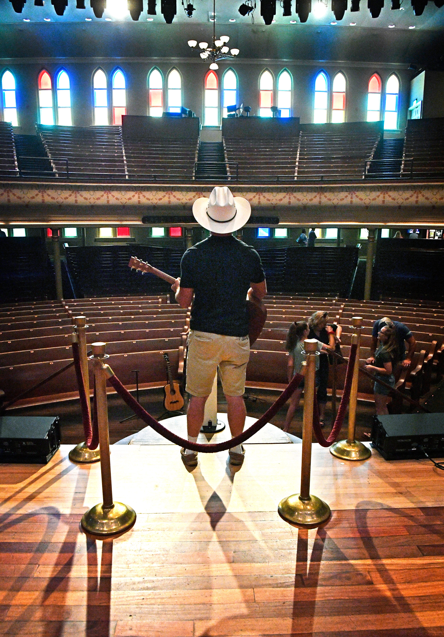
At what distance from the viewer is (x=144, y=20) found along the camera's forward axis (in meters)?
14.9

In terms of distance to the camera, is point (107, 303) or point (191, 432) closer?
point (191, 432)

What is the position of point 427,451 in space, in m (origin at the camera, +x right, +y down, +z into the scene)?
(1.45, 0.94, 2.96)

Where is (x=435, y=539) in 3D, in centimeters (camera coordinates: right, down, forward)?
(111, 115, 218)

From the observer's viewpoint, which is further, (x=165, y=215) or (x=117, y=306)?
(x=165, y=215)

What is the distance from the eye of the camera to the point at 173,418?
12.7 feet

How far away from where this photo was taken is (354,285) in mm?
15547

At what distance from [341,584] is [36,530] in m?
1.57

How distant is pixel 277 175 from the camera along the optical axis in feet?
43.7

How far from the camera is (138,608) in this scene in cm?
178

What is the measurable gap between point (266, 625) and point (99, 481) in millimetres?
1369

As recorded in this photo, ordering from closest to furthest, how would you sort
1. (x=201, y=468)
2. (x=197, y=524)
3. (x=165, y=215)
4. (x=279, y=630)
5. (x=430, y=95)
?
(x=279, y=630)
(x=197, y=524)
(x=201, y=468)
(x=165, y=215)
(x=430, y=95)

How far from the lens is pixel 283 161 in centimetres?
1461

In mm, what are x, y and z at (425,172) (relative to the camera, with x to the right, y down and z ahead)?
(5746, -4098, 11828)

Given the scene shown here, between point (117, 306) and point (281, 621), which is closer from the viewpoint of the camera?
point (281, 621)

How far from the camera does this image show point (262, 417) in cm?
230

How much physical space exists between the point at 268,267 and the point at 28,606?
1523 cm

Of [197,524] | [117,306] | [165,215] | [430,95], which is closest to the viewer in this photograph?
[197,524]

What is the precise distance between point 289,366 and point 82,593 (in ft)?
9.61

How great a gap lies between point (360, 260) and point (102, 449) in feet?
55.0

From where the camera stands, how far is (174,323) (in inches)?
307

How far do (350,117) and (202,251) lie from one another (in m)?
18.6

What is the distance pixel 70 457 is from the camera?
291 centimetres
